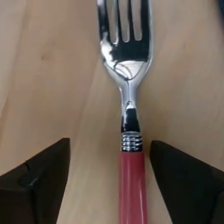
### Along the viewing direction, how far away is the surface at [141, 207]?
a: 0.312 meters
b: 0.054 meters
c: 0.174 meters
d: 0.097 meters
d: 0.097 meters

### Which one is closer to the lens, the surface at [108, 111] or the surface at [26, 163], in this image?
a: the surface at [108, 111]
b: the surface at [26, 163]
b: the surface at [26, 163]

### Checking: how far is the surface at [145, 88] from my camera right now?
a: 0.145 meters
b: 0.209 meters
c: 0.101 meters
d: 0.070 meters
c: 0.101 meters

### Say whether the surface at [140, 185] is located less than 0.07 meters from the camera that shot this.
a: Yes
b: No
b: No

